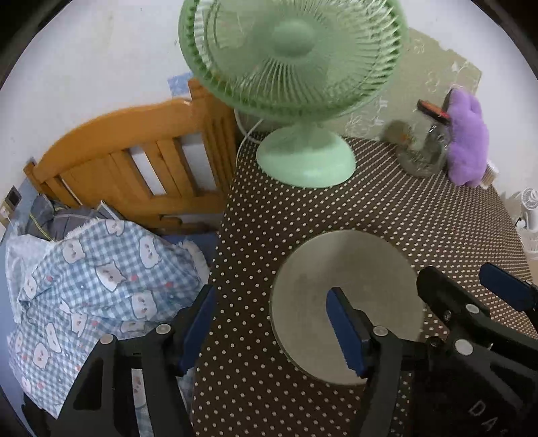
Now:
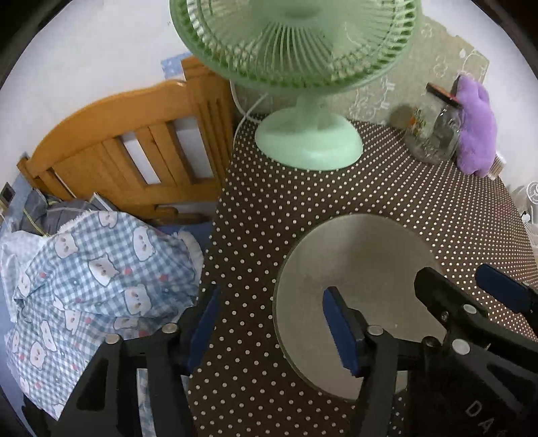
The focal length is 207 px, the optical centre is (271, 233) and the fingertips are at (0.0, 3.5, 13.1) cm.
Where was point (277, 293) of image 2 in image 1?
[273, 297]
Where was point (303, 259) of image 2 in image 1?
[295, 268]
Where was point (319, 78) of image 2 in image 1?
[313, 106]
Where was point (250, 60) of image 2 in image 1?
[251, 88]
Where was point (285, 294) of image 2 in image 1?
[280, 298]
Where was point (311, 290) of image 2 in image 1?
[307, 294]
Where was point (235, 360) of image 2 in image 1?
[237, 355]
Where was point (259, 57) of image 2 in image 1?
[260, 87]
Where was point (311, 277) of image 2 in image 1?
[306, 282]
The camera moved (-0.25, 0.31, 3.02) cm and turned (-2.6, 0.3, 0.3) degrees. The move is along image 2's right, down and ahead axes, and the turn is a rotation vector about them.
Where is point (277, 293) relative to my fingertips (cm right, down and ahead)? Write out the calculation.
Match in image 1: (273, 297)
Lens distortion: small
Without the rotation = (273, 297) rotated by (2.6, -0.3, -0.3) degrees = (272, 287)
Parallax in y = 287 - 293 = -6 px, too small to triangulate
Estimated depth: about 11.3 cm
Right of the camera = (x - centre x) * depth / focal length = (277 - 271) * 11.3 / 207 = 0.3 cm
Down from the camera = (y - centre y) * depth / focal length = (293 - 233) * 11.3 / 207 = 3.3 cm
From the fingertips = (right, down, depth) - fingertips = (0.3, 3.3, 11.3) - (0.0, 3.5, 13.1) = (0.3, -0.2, -1.8) cm
Would closing now pinch that exact spot? yes
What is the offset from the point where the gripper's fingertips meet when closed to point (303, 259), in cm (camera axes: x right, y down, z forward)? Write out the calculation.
Match in image 1: (295, 268)
Lens distortion: small
Without the rotation = (295, 268) rotated by (2.6, -0.3, -0.3) degrees = (294, 258)
Parallax in x = 294 - 303 = -9 px, too small to triangulate
Estimated depth: about 12.8 cm
Right of the camera = (x - centre x) * depth / focal length = (303 - 271) * 12.8 / 207 = 2.0 cm
Down from the camera = (y - centre y) * depth / focal length = (259 - 233) * 12.8 / 207 = 1.6 cm
From the fingertips = (right, down, depth) - fingertips = (2.0, 1.6, 12.8) - (0.0, 3.5, 13.1) = (2.0, -1.9, -0.3) cm
Would closing now pinch that exact spot? no
